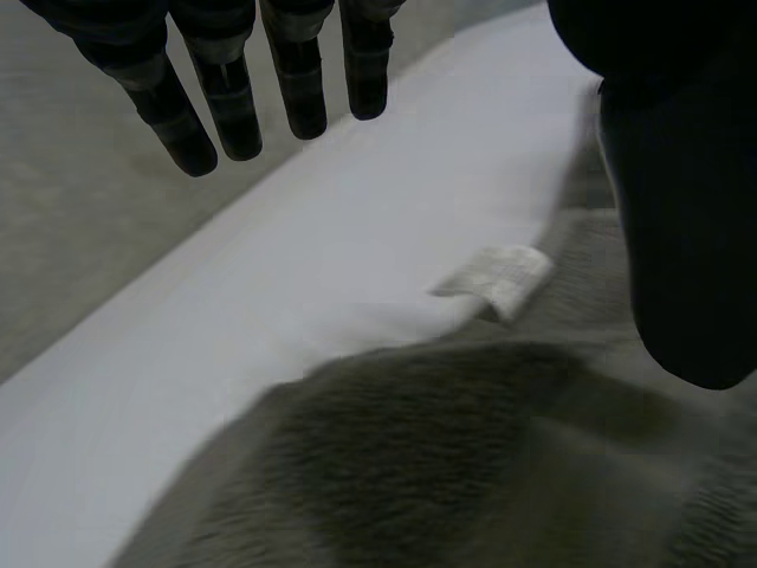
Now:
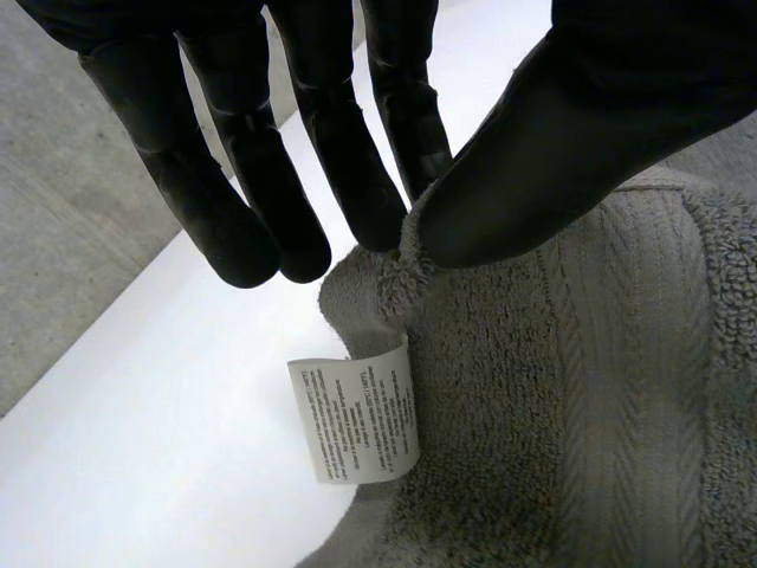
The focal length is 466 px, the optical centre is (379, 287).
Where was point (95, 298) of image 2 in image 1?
[140, 257]
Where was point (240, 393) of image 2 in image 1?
[265, 339]
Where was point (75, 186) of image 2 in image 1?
[139, 150]
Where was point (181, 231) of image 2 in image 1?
[229, 207]
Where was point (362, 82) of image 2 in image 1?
[420, 88]
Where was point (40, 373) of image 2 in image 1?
[79, 319]
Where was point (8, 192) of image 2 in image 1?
[81, 146]
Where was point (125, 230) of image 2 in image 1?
[178, 198]
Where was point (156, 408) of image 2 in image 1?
[183, 350]
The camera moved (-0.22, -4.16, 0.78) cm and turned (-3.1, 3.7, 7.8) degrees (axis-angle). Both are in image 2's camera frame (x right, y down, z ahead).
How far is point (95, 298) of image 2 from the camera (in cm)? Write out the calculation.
Match in image 1: (140, 257)
Lens distortion: small
With the camera's turn undone = (140, 257) rotated by (3.1, -3.7, -7.8) degrees = (96, 266)
Disparity in y = 266 - 298 = -32 px
Pixels from centre = 266 - 287 = -21 px
Depth = (focal length · move down - pixels from centre · move ahead) / disparity = (466 · (-4.16) - (-21) · 0.78) / (-32) = (-1938.56 - (-16.38)) / (-32) = -1922.18 / (-32) = 60.1 cm
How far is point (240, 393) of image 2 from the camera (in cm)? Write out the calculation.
Match in image 1: (265, 339)
Lens distortion: small
With the camera's turn undone = (265, 339) rotated by (3.1, -3.7, -7.8) degrees = (240, 332)
Disparity in y = 332 - 393 = -61 px
Pixels from centre = 332 - 287 = 45 px
Depth = (focal length · move down - pixels from centre · move ahead) / disparity = (466 · (-4.16) - 45 · 0.78) / (-61) = (-1938.56 - 35.1) / (-61) = -1973.66 / (-61) = 32.4 cm
